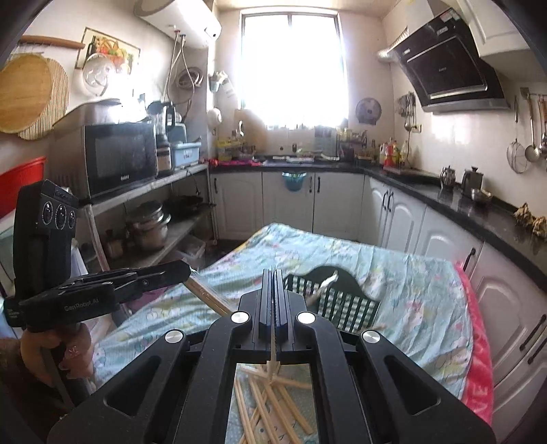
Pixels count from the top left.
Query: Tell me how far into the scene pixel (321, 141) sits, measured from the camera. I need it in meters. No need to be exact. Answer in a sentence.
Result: That's 2.0 m.
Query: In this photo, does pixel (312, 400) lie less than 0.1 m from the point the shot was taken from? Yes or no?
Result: no
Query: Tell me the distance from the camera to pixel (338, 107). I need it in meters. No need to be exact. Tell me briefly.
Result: Approximately 1.9 m.
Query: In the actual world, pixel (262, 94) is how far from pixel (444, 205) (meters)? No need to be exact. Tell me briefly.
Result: Just about 2.0 m.
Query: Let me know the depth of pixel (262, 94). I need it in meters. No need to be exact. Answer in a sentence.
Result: It's about 1.9 m away.
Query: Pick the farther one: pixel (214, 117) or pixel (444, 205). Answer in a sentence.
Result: Pixel (214, 117) sits farther back.
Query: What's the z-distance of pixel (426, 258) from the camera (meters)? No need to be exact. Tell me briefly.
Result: Roughly 0.6 m.
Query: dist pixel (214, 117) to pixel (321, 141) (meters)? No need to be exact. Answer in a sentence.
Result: The distance is about 1.1 m.
